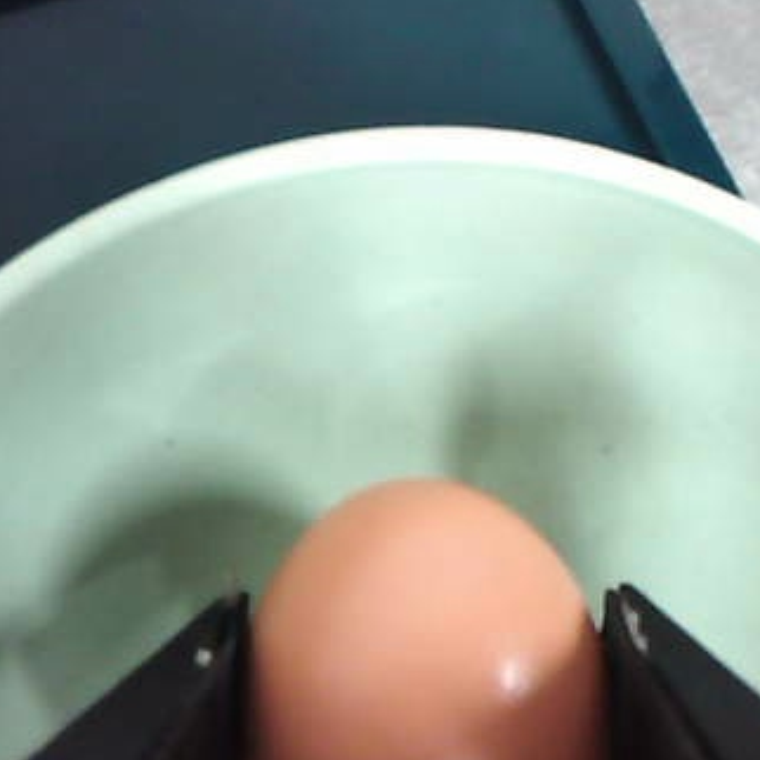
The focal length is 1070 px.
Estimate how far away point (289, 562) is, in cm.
12.1
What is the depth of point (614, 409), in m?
0.14
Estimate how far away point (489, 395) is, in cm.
14.7
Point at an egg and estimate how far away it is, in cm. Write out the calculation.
Position in the image: (423, 735)
Edge pixels: (249, 706), (605, 706)
Apparent span = 605 - 249 = 356 px
Real span ~ 3.8 cm
Depth = focal length * real span / apparent span = 1070 * 3.8 / 356 = 11.4 cm
